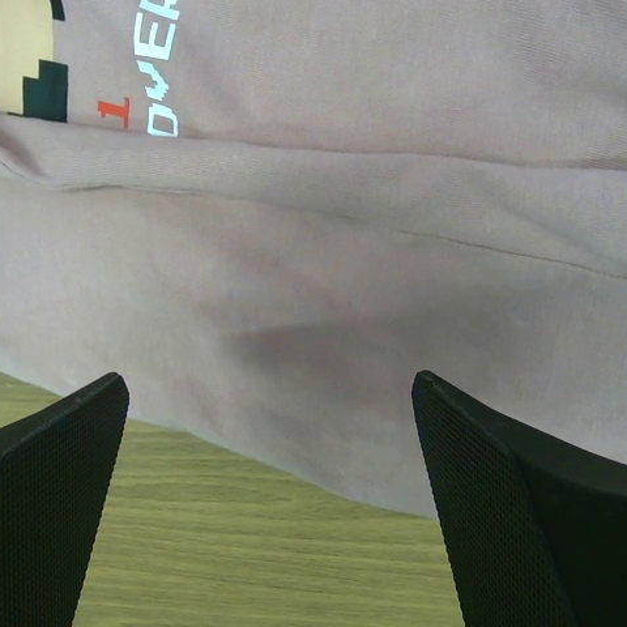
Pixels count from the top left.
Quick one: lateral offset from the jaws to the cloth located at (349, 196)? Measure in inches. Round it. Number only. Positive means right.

1

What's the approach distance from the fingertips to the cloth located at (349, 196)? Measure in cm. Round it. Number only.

5

